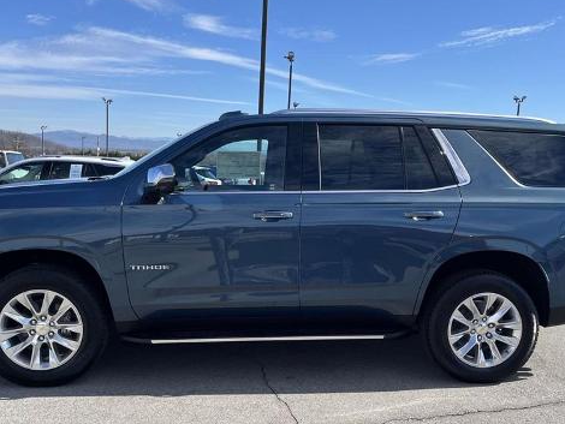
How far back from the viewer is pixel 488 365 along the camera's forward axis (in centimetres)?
422

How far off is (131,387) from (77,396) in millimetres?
370

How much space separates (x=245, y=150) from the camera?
4.17 metres

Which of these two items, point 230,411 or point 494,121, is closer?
point 230,411

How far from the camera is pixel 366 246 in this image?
4064 millimetres

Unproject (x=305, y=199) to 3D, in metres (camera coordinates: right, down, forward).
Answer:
(0.16, -0.08, 4.05)

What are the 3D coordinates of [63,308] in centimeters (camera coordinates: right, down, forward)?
(-152, 66, 393)

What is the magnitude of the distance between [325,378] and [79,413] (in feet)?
5.75

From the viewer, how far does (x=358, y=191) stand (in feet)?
13.5

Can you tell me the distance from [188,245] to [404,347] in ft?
7.52

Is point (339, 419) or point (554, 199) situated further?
point (554, 199)

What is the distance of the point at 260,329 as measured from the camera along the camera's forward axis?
410cm

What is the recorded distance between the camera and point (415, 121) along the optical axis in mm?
4343

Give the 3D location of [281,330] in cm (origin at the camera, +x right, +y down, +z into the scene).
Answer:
(0, 85, 411)

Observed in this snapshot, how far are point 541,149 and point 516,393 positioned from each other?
5.94 feet

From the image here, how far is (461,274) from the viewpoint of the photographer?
4227 millimetres

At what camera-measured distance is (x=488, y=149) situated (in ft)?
14.2

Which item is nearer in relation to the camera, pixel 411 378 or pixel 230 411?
pixel 230 411

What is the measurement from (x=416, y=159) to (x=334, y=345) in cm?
182

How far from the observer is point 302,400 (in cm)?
388

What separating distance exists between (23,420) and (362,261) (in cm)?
243
